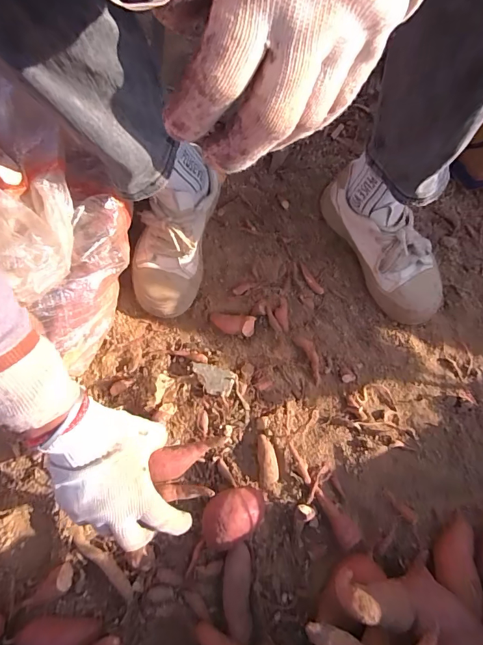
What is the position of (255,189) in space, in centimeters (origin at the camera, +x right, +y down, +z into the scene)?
(2.1, -19.7, 59.8)

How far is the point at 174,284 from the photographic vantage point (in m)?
0.531

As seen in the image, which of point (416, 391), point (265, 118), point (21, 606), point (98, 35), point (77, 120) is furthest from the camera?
point (416, 391)

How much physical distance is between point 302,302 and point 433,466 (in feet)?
0.868

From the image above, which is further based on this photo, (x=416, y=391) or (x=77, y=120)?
(x=416, y=391)

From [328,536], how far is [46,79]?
1.681ft

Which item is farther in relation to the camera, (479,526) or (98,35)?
(479,526)

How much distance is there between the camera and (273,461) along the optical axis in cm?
48.7

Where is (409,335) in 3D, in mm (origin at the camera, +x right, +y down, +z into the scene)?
(230, 18, 561)

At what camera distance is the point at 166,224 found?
49.1 cm

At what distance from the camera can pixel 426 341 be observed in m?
0.563

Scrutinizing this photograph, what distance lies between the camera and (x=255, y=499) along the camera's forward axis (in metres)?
0.443

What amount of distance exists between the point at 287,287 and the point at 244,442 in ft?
0.712

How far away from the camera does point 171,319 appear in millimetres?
559

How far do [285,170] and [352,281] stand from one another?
191 mm

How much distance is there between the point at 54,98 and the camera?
284 mm

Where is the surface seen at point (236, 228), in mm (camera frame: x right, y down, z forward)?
(-8, -138, 590)

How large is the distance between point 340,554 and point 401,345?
272 mm

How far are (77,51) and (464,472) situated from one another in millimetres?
584

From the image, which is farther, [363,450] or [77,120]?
[363,450]

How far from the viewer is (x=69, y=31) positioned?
252 mm

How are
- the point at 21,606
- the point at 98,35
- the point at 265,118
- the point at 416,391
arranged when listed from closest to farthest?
the point at 265,118
the point at 98,35
the point at 21,606
the point at 416,391

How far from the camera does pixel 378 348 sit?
55.8 centimetres
